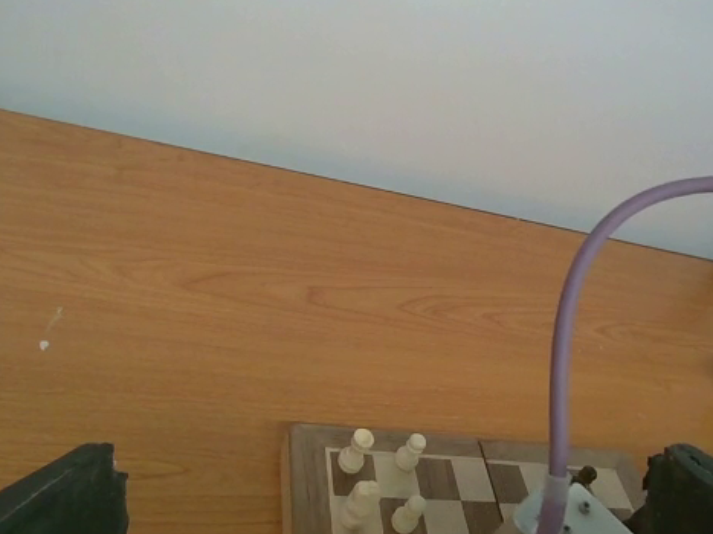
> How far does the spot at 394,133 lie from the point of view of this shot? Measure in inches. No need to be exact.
27 in
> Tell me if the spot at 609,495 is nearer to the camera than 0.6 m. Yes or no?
yes
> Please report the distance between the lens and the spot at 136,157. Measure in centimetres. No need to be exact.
60 cm
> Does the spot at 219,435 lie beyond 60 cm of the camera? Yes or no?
no
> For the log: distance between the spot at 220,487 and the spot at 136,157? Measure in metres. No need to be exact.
0.36 m
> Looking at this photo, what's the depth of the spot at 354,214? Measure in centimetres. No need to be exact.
66 cm
